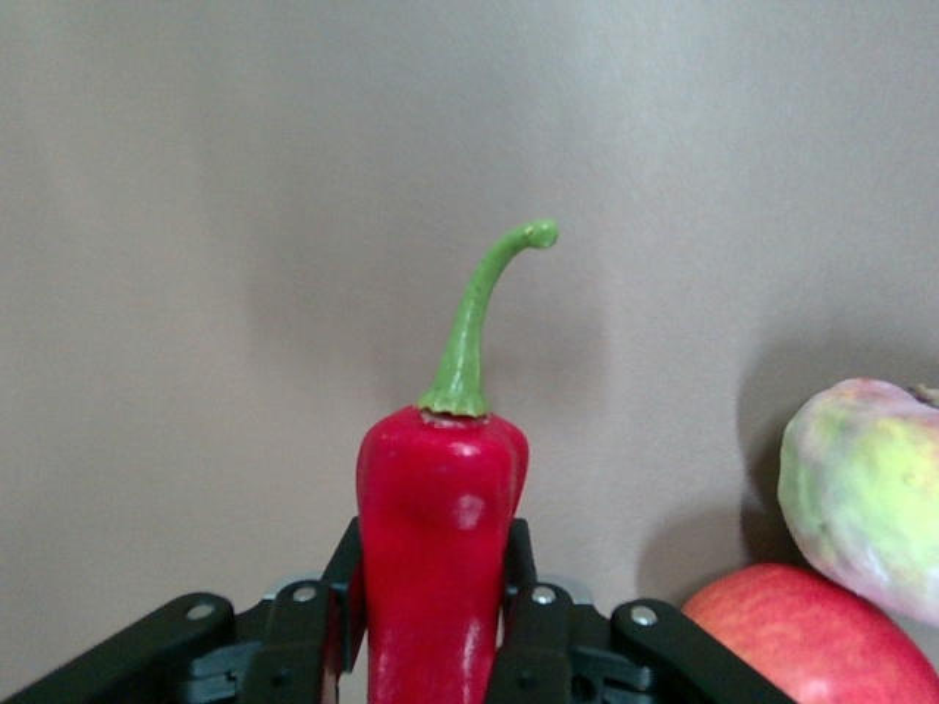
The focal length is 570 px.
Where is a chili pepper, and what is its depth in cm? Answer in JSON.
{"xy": [442, 468], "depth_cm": 12.0}
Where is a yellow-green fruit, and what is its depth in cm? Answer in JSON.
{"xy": [859, 470], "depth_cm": 15.7}
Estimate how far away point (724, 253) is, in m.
0.211
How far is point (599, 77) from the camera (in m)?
0.215
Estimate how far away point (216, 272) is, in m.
0.241
